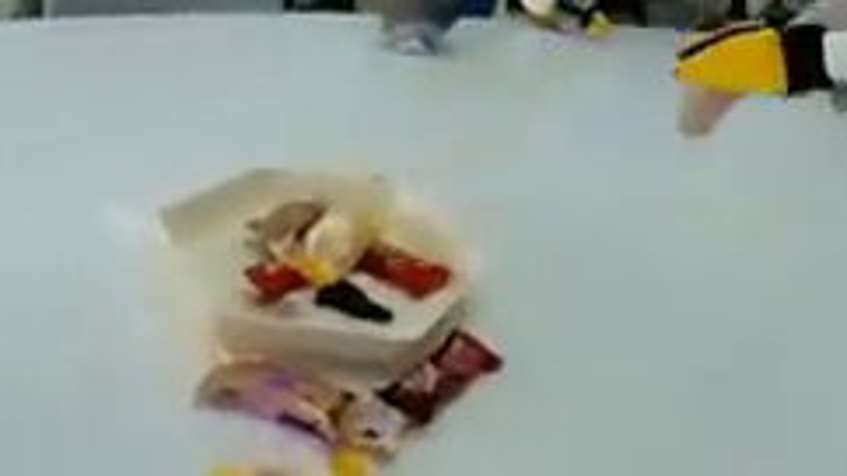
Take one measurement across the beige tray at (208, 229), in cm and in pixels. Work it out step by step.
True size ≈ 19.8 cm
Edges: (171, 252), (470, 290)
Size in the image = √((470 - 171)² + (290 - 252)²) = 301 px
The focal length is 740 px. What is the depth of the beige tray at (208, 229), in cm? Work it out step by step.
Distance from the camera = focal length · true size / size in the image = 740 · 19.8 / 301 = 48.7 cm
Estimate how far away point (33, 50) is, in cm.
78.2
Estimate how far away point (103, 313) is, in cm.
40.3
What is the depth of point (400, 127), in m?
0.780
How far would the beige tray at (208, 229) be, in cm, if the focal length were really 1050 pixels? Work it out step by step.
Distance from the camera = focal length · true size / size in the image = 1050 · 19.8 / 301 = 69.1 cm
